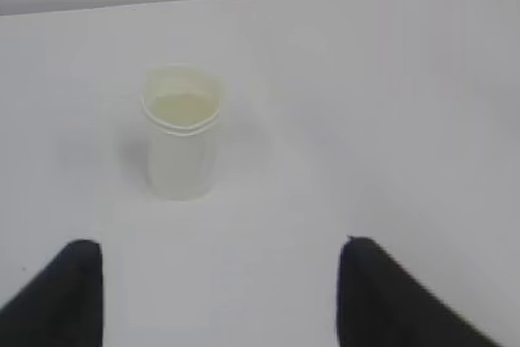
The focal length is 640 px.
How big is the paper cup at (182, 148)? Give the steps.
Physical span ≈ 10.7 cm
Opposite edges: (182, 66), (182, 199)
Span in pixels = 199 − 66 = 133 px
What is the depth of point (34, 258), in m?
0.468
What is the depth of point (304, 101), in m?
0.627
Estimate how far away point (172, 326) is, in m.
0.431
